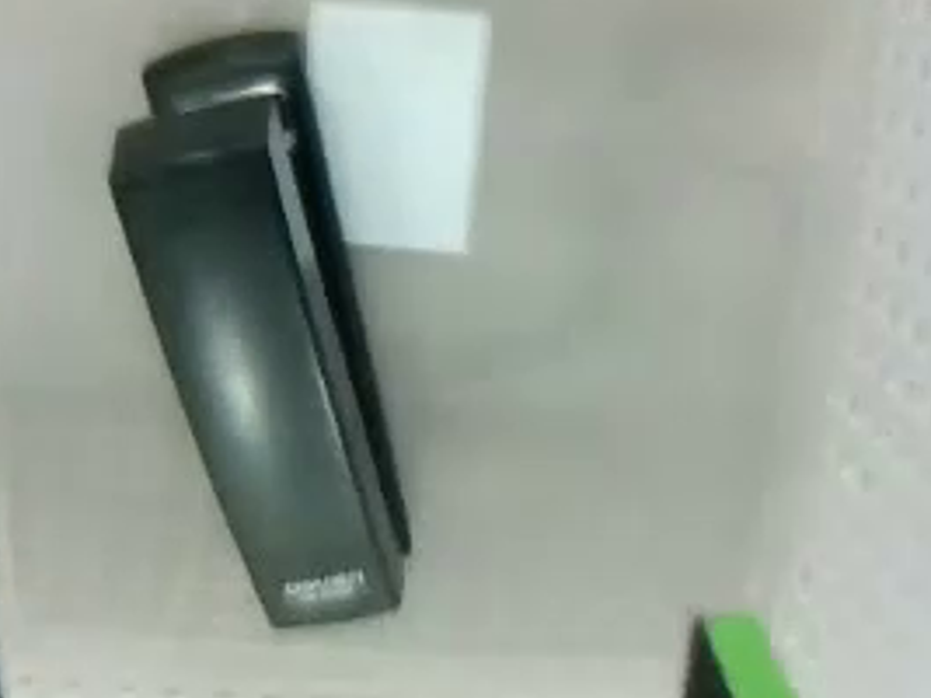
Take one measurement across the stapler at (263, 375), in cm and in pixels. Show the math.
Physical size ≈ 11.7 cm
Edges: (190, 47), (319, 622)
Size in the image = √((319 - 190)² + (622 - 47)²) = 589 px
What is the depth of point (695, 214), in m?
0.257
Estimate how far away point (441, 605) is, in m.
0.288
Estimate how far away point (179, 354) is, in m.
0.218
